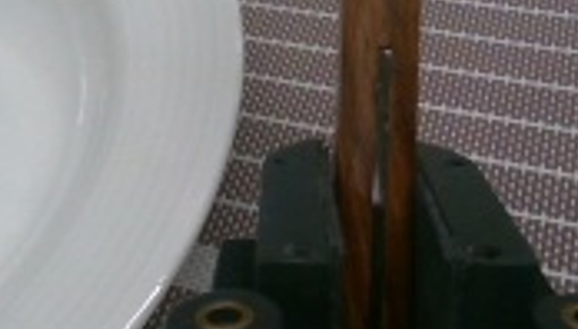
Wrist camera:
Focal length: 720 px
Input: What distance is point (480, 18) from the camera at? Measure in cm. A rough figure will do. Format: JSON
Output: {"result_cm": 19}
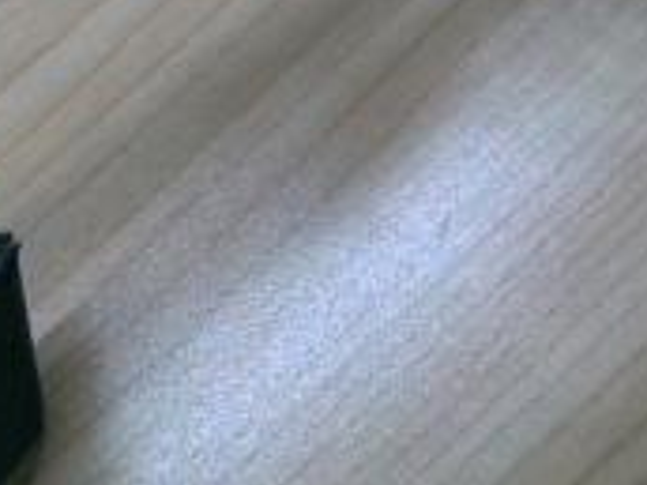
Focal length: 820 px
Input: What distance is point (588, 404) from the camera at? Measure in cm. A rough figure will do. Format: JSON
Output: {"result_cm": 10}
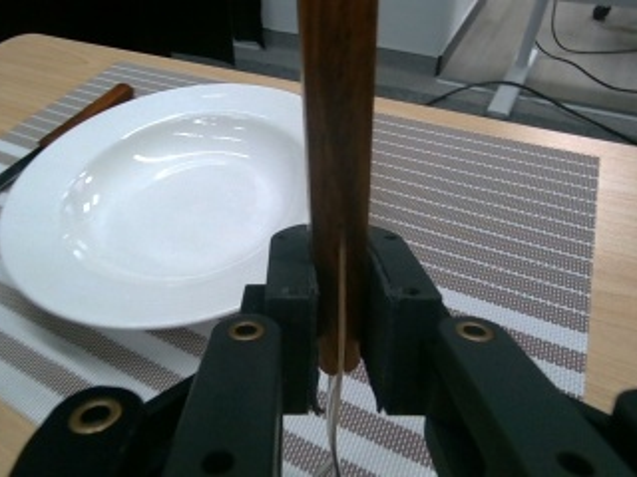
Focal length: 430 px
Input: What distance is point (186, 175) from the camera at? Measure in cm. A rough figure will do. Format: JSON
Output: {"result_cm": 30}
